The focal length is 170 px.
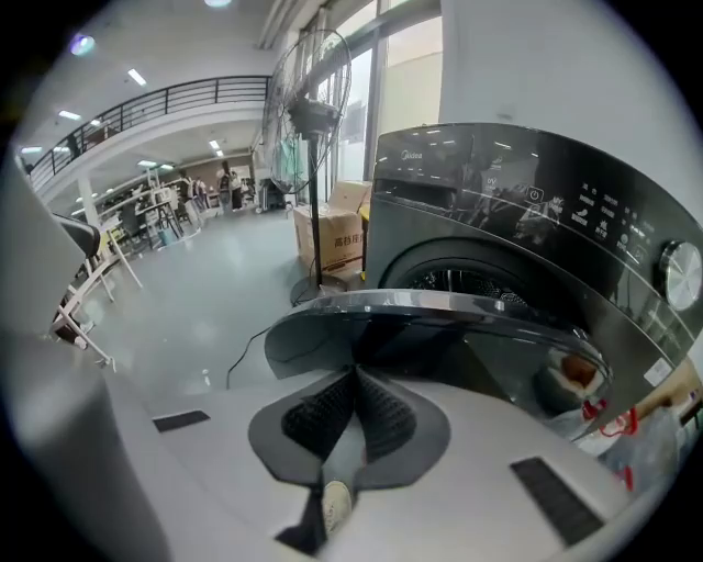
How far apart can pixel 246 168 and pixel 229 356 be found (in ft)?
20.66

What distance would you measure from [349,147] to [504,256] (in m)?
2.38

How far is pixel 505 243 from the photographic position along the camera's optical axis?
159 mm

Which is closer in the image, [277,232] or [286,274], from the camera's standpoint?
[286,274]

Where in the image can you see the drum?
[460,276]

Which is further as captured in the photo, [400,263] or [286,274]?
[286,274]

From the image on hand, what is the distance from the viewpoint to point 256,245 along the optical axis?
1.98 metres

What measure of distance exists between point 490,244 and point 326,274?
49.44 inches

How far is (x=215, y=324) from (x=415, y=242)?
127.6 centimetres

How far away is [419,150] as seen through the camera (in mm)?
214

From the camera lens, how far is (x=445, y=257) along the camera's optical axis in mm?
251

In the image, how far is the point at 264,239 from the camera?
2.13m

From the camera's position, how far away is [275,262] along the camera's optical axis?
1.59 meters

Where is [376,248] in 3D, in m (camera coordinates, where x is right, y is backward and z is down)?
(0.048, -0.390, -0.082)

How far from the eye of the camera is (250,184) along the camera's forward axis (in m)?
4.42

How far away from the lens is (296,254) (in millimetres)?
1736

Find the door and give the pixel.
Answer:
(439, 318)

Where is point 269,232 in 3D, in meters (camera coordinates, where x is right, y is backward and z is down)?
(-1.362, -2.395, -0.806)
